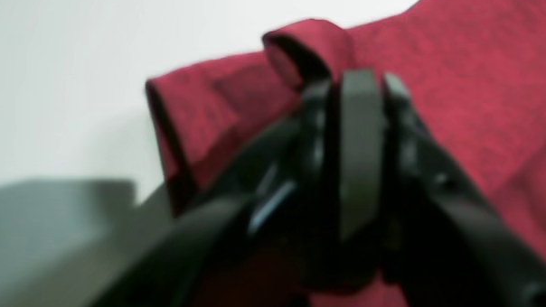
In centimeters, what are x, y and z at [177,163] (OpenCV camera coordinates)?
(-2.9, 0.3, 16.0)

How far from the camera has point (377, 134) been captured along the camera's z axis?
97 millimetres

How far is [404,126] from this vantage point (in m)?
0.10

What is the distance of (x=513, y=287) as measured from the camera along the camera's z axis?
0.196ft

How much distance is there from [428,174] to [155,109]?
0.10m

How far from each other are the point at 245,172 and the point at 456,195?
0.124 ft

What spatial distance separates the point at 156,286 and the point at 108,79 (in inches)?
4.67

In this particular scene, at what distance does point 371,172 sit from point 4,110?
125mm

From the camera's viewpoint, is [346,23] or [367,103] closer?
[367,103]

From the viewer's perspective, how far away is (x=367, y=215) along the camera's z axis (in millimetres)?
95

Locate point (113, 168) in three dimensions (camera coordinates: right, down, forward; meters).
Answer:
(-0.048, 0.004, 0.162)

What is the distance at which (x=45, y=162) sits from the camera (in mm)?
161

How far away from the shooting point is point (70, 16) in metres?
0.18

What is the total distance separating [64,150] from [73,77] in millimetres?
25

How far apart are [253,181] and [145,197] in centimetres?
8.0

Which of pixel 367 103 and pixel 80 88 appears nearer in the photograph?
pixel 367 103

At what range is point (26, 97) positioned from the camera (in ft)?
0.55

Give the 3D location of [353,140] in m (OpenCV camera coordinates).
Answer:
(0.016, -0.003, 0.097)

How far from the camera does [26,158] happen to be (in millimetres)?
162

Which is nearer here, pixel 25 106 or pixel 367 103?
pixel 367 103

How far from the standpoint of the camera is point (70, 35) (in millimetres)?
176
